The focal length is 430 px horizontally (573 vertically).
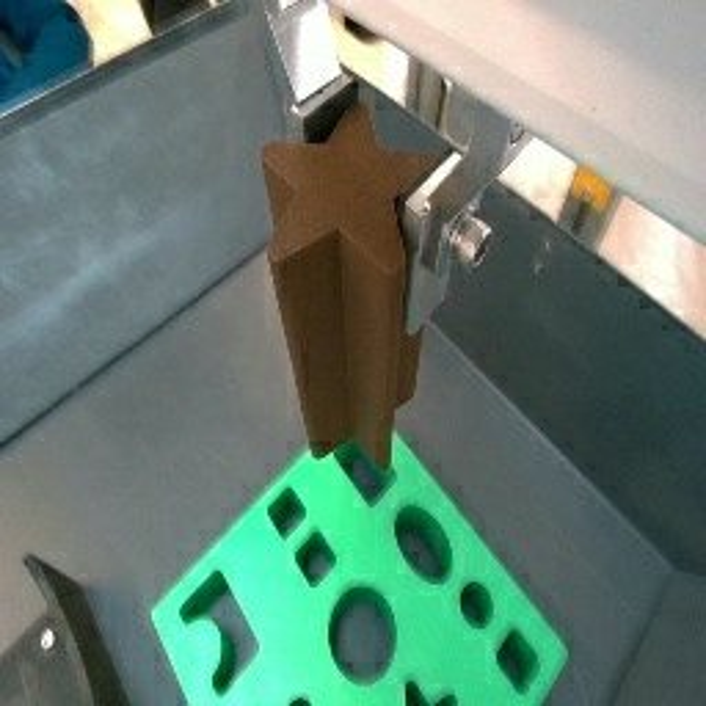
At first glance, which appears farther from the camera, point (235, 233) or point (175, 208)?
point (235, 233)

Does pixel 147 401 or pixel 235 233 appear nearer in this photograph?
pixel 147 401

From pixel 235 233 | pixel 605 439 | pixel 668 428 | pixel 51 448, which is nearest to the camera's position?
pixel 668 428

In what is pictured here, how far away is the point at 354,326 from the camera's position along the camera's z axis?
0.433 ft

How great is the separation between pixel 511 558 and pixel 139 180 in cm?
47.1

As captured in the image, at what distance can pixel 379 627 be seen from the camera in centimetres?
36.8

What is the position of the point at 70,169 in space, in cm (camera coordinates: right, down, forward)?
(-26.4, -13.2, 40.9)

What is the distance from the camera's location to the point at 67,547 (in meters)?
0.403

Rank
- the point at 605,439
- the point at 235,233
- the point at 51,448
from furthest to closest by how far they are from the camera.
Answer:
the point at 235,233 > the point at 51,448 > the point at 605,439

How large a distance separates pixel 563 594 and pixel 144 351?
1.559ft

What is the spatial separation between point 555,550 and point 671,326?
0.182 meters

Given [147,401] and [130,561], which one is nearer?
[130,561]

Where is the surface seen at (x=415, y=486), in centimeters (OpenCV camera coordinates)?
(6.1, 8.8, 37.8)

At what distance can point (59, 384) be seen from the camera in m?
0.463

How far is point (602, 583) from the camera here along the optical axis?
1.278ft

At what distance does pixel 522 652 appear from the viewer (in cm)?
33.6

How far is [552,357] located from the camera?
0.404m

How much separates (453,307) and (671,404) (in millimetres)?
210

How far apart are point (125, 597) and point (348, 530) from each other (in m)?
0.209

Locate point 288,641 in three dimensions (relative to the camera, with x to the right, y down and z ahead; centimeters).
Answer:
(-4.3, 16.5, 32.5)

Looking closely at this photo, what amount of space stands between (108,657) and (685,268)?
0.718 meters

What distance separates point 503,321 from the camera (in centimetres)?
43.3

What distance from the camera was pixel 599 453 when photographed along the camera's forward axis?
1.333 ft
